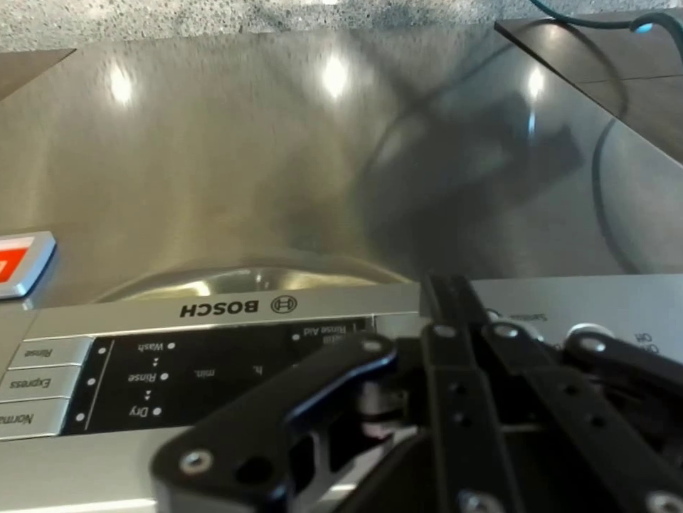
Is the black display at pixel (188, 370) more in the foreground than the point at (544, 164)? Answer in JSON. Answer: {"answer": true}
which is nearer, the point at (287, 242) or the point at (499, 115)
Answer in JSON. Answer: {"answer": "point at (287, 242)"}
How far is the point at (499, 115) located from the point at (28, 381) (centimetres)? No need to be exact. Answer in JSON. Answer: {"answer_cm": 42}
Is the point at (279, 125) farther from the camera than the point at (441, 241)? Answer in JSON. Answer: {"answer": true}
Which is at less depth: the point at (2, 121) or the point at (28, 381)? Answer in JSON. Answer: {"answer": "point at (28, 381)"}
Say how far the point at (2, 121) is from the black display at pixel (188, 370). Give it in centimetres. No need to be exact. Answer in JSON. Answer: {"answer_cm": 44}
